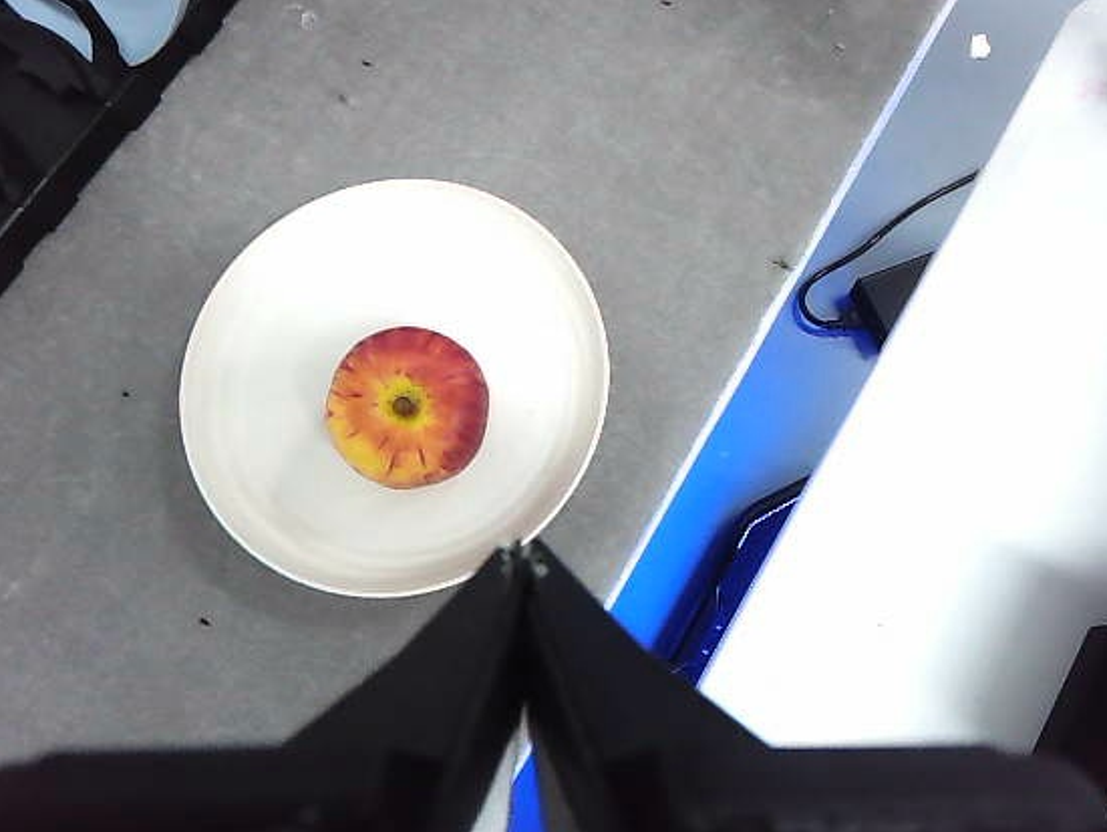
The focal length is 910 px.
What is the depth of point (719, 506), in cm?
122.2
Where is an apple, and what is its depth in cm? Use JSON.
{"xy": [407, 409], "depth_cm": 41.1}
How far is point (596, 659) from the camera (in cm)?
9.4
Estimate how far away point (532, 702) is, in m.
0.111
